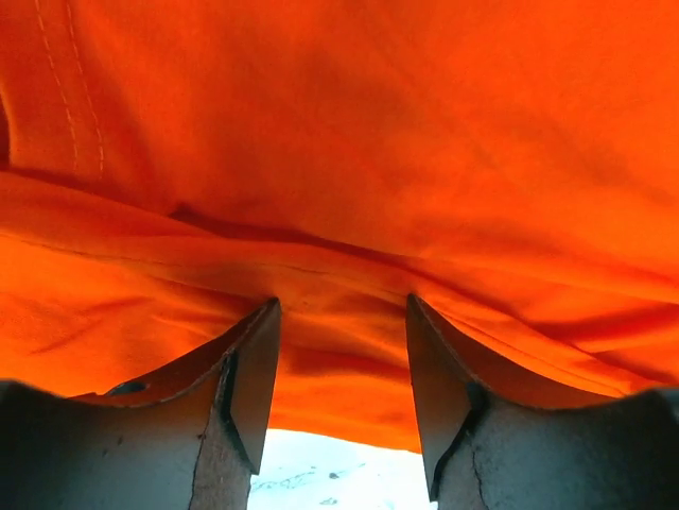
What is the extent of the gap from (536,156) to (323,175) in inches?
2.65

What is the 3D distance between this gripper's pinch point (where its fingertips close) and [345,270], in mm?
19

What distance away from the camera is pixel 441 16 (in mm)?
106

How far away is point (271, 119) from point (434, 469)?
101 millimetres

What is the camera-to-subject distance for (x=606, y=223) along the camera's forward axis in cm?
14.5

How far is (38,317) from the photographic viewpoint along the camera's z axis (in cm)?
13.2

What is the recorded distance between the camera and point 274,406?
0.17 metres

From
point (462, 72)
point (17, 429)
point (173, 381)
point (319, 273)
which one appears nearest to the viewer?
point (17, 429)

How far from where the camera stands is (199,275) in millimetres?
130

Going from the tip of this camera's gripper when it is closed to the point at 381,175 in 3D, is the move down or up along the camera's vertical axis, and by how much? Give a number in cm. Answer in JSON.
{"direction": "up", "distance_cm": 4.3}

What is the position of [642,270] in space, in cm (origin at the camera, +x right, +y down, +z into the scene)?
(11.4, 0.5, 15.8)

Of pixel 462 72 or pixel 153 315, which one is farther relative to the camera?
pixel 153 315

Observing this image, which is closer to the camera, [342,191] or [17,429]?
[17,429]

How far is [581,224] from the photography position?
14.5 centimetres

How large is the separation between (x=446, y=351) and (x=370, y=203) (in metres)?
0.05

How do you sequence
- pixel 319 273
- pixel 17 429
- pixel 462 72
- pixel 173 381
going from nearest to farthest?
pixel 17 429 < pixel 173 381 < pixel 462 72 < pixel 319 273

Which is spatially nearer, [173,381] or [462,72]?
[173,381]

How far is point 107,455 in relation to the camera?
0.157 ft

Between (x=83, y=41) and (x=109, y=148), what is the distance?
26 millimetres

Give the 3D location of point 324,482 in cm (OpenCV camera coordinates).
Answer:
(-1.1, 11.9, 21.8)

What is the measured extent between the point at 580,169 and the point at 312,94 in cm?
8.9

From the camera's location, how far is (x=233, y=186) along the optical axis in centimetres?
12.5

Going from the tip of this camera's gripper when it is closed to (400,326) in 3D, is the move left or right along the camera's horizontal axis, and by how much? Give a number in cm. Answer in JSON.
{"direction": "right", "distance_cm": 2.2}

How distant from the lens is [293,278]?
5.39 inches

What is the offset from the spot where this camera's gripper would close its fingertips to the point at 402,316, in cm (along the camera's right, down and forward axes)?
(2.2, 0.3, 0.1)

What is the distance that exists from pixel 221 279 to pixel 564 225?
0.388 feet

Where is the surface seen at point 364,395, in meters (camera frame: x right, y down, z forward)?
(0.008, 0.056, 0.168)
